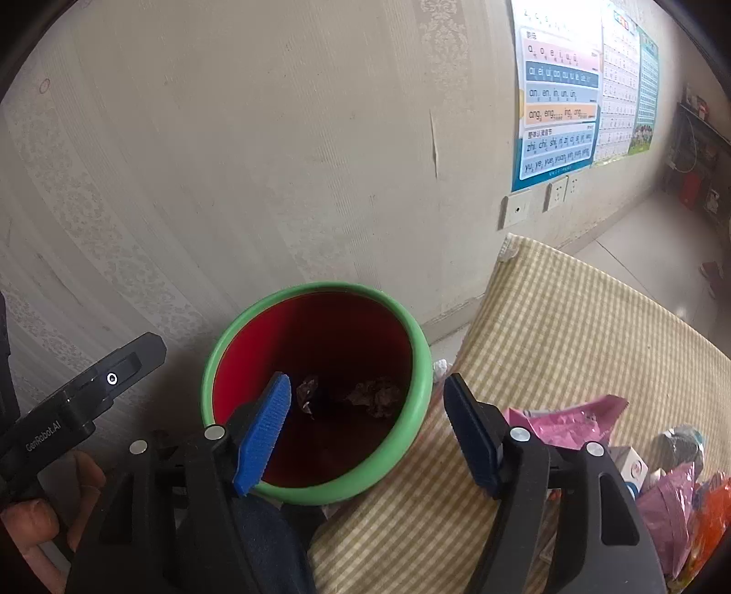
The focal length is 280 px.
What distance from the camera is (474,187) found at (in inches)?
17.80

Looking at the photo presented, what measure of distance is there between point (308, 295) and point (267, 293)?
0.128 m

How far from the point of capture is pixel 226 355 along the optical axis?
30.2 centimetres

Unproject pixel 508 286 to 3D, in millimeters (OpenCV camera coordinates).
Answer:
(168, -25, 300)

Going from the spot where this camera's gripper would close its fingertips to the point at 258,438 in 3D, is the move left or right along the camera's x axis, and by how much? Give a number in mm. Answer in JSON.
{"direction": "left", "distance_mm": 37}

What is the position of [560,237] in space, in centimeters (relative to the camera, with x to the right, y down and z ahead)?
(63.3, -22.8, 73.6)

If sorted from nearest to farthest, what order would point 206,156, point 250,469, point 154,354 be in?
1. point 250,469
2. point 154,354
3. point 206,156

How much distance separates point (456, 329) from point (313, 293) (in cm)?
56.3

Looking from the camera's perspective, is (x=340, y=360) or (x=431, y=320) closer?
(x=340, y=360)

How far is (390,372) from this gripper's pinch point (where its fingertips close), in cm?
27.1

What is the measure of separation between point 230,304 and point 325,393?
8.38 inches

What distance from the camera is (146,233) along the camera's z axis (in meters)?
0.269

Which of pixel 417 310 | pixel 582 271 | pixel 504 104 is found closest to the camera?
pixel 582 271

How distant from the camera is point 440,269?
0.576 m

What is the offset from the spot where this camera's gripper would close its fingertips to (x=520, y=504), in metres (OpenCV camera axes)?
(0.034, 0.009, -0.084)

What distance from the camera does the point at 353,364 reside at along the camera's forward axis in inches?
16.43

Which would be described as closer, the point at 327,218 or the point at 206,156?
the point at 206,156

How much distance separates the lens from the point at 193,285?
1.172 feet

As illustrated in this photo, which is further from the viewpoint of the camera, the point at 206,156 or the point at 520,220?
the point at 520,220

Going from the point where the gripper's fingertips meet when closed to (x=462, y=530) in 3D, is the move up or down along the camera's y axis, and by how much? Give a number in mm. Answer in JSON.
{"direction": "down", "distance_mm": 149}

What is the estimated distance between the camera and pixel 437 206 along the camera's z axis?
451 millimetres

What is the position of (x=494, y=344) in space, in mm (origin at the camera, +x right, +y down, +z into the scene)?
(131, 37, 263)

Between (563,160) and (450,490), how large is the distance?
71.7cm

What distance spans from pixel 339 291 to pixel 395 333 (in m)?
0.083

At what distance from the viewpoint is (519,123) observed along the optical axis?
1.228 ft

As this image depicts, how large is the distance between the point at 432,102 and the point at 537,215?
453 mm

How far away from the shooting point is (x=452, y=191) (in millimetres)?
440
